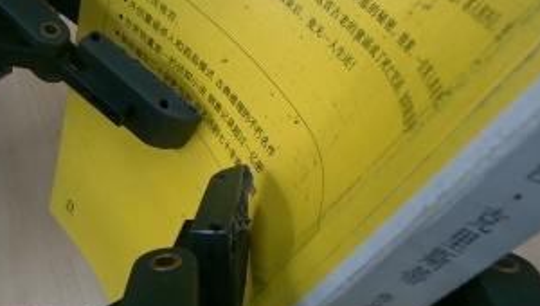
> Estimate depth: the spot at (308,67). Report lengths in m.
Its depth is about 0.099 m.
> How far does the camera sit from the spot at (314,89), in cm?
It's 9.8 cm away.
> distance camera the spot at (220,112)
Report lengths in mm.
I'd say 123 mm.
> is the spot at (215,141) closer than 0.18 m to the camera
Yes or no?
Yes
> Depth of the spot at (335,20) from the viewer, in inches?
The camera is 3.6 in from the spot at (335,20).
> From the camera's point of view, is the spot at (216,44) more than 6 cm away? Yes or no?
Yes
